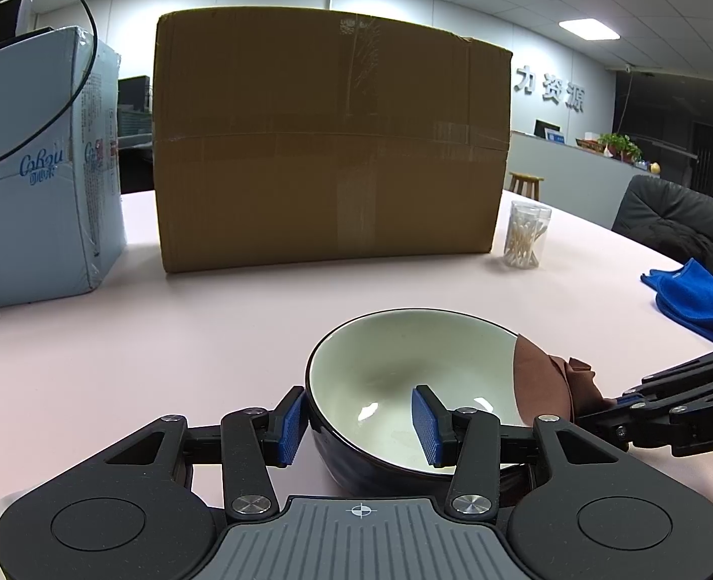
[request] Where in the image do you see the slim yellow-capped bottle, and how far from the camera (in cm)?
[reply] I don't see any slim yellow-capped bottle in this image.
